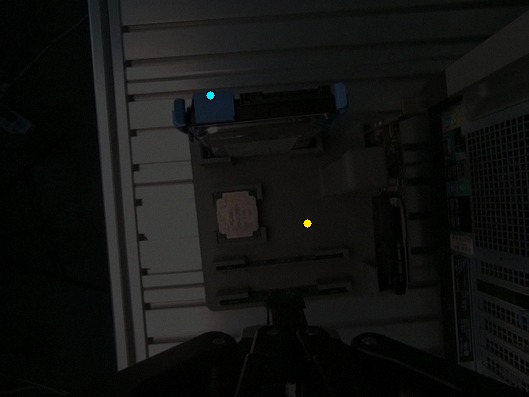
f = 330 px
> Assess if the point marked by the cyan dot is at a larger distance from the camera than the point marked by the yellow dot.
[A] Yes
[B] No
[B]
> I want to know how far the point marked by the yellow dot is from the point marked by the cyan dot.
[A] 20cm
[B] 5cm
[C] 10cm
[A]
